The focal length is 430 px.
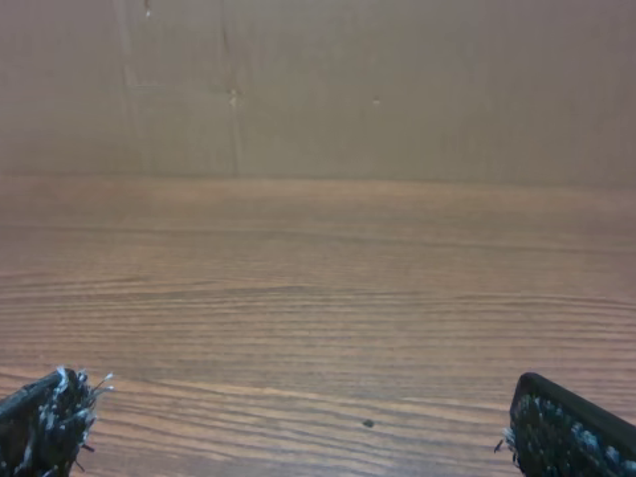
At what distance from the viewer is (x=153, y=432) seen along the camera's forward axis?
27.1 cm

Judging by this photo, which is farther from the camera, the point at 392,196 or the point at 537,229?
the point at 392,196

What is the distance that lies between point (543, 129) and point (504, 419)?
1.387ft

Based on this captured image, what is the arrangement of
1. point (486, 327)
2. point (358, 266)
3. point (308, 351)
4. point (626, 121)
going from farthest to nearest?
point (626, 121) → point (358, 266) → point (486, 327) → point (308, 351)

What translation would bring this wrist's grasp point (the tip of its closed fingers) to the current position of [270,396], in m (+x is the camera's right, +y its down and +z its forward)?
(-0.029, 0.075, 0.200)

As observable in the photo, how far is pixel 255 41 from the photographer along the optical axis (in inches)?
21.26

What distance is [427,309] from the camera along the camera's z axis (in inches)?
14.75

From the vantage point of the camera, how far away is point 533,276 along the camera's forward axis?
41.5cm

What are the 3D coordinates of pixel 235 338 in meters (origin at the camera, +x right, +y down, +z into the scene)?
(-0.067, 0.080, 0.344)

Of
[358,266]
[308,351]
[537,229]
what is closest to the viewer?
[308,351]

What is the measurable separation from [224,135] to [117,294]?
296mm

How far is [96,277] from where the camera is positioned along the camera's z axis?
0.416 metres

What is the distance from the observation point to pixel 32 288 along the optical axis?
1.317 feet

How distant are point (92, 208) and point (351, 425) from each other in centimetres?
44.5

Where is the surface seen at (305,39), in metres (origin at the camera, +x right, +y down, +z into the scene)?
(-0.016, -0.249, 0.534)

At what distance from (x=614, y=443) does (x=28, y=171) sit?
786mm

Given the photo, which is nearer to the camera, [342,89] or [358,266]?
[358,266]

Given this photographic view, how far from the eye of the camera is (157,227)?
501 millimetres

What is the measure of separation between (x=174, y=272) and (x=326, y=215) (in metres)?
0.194

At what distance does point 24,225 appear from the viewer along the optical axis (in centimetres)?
50.6

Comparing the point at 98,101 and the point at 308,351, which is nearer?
the point at 308,351

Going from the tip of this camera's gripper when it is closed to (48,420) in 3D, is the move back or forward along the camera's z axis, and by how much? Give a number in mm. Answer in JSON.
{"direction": "back", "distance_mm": 19}

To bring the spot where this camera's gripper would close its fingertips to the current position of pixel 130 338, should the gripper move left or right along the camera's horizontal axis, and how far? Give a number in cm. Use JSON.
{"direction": "left", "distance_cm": 14.9}

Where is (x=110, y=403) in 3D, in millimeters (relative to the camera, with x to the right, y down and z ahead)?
(-142, 113, 289)

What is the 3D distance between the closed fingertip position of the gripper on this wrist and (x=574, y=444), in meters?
0.051

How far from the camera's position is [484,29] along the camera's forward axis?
513 mm

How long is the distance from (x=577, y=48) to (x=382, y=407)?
1.598ft
